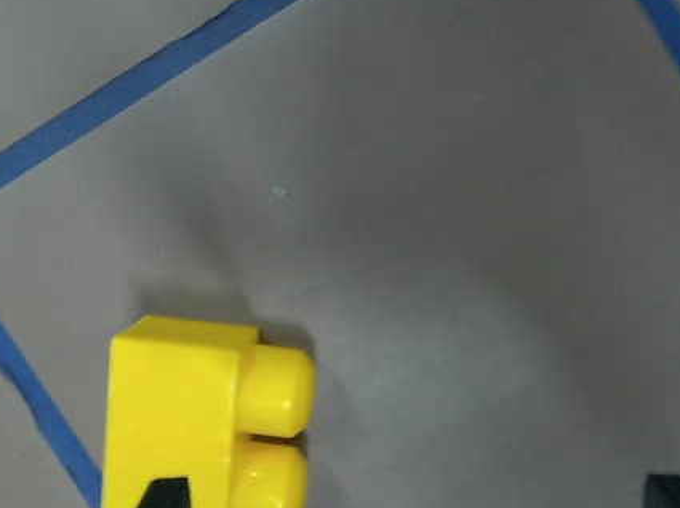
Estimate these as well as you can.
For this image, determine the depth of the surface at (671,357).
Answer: ~9.2 in
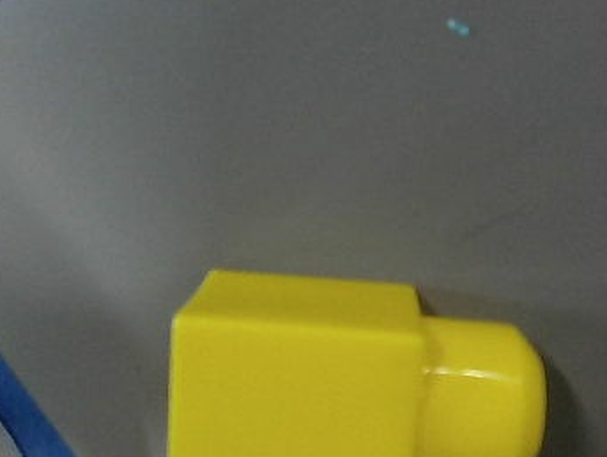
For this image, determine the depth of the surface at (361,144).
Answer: ~5.8 in
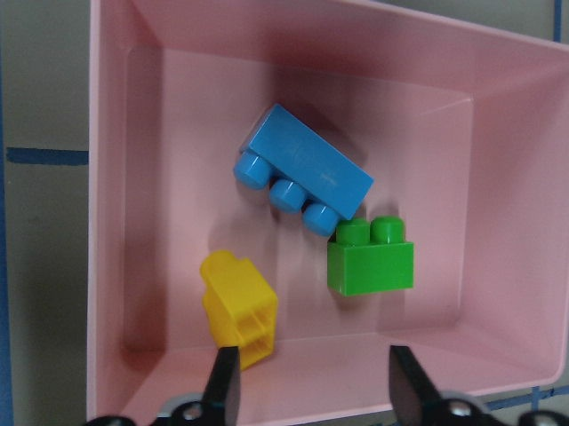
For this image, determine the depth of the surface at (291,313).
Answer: ~13.5 in
